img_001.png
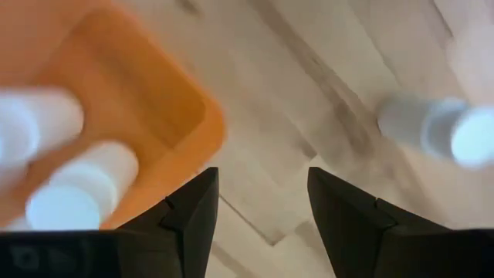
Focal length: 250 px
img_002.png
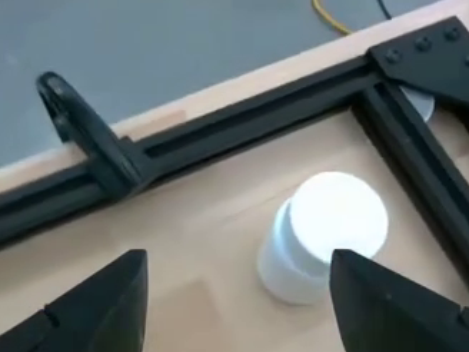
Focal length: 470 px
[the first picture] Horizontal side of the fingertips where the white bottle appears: left
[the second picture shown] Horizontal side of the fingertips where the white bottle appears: right
